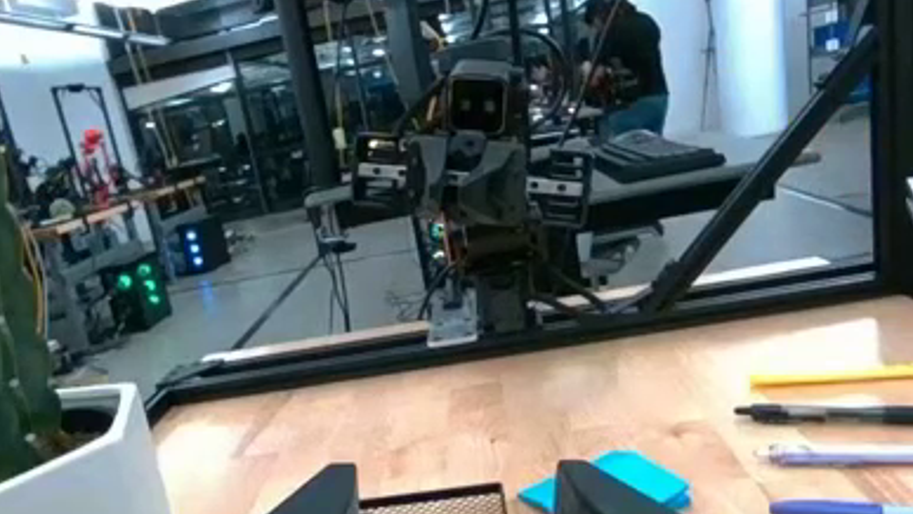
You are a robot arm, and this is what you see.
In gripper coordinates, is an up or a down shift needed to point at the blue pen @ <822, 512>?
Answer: down
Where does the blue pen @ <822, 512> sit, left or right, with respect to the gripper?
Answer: right
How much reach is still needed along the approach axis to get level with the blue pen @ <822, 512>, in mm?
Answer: 249
